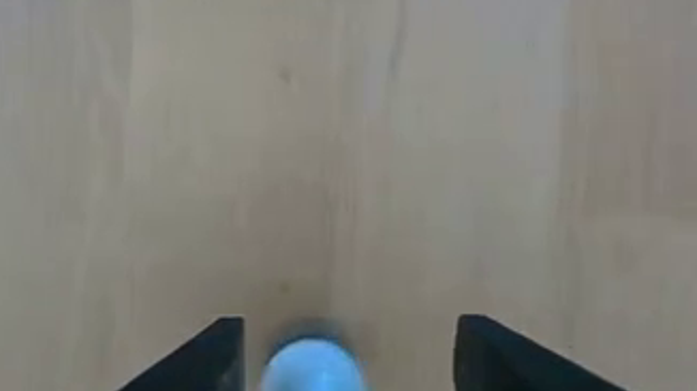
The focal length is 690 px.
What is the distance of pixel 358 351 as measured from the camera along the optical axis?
151 millimetres

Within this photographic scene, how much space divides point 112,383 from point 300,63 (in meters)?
0.082

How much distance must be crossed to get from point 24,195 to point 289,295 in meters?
0.063

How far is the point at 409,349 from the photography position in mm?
152

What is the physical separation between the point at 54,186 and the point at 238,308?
0.049m

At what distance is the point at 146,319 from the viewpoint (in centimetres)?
14.6

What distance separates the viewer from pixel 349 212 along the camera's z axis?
153 mm

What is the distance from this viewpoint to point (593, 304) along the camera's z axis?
157mm

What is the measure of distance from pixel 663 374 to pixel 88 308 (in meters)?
0.127

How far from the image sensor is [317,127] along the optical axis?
6.04 inches

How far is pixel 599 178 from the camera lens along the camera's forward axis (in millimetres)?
160

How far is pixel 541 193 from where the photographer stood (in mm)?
158

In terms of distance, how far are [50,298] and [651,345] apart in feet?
0.434

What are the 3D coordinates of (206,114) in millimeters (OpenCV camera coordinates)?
(-32, -18, 151)

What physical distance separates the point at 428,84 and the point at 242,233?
53 millimetres

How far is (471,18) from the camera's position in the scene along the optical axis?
0.159 m

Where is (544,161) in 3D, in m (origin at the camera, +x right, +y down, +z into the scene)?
(0.042, -0.007, 0.158)

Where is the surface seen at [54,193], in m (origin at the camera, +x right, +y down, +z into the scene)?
(-0.065, -0.001, 0.146)
